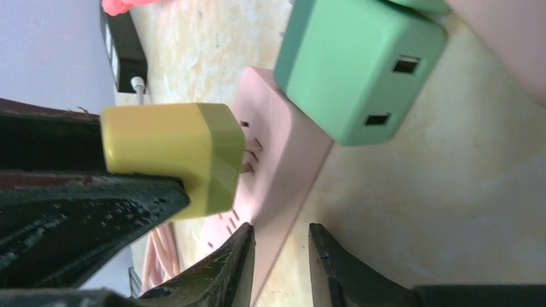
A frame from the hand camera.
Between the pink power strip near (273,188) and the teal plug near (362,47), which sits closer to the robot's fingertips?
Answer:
The pink power strip
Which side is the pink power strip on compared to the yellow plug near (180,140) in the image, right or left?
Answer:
Right
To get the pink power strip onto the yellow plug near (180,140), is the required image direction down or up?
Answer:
Up
